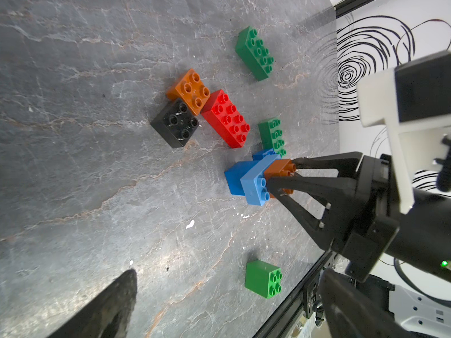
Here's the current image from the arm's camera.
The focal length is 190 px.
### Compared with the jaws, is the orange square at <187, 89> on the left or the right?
Left

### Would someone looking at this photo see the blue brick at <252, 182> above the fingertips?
Yes

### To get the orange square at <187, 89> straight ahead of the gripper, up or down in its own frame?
Up

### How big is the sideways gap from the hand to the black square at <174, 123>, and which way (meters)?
Left 0.047 m

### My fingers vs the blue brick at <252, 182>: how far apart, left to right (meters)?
Right 0.027 m

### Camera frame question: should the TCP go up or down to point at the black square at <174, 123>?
Up

